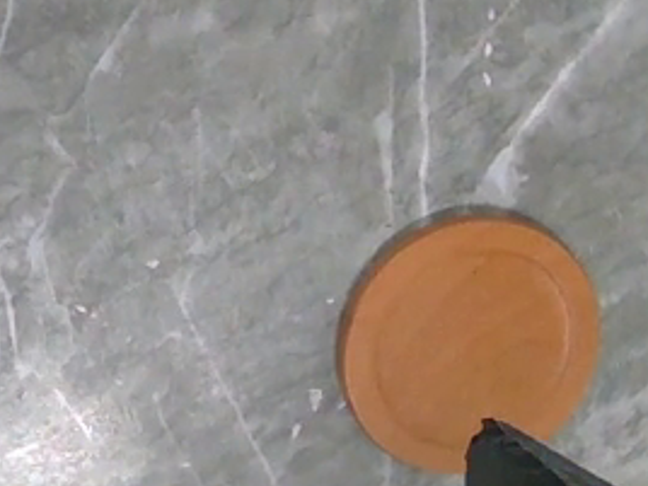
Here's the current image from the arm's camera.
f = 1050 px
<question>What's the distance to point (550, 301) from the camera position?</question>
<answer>Close to 35.9 cm.</answer>
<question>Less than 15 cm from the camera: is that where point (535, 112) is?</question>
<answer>no</answer>
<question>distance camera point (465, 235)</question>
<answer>It's 34.3 cm away.</answer>
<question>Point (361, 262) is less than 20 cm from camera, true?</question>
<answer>no</answer>
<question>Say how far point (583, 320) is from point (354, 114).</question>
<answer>Estimated: 10.8 cm.</answer>
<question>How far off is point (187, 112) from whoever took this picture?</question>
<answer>I'd estimate 31.8 cm.</answer>
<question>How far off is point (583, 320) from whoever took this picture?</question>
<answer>Point (583, 320) sits about 36.4 cm away.</answer>
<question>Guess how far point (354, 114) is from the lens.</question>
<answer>Somewhere near 33.2 cm.</answer>
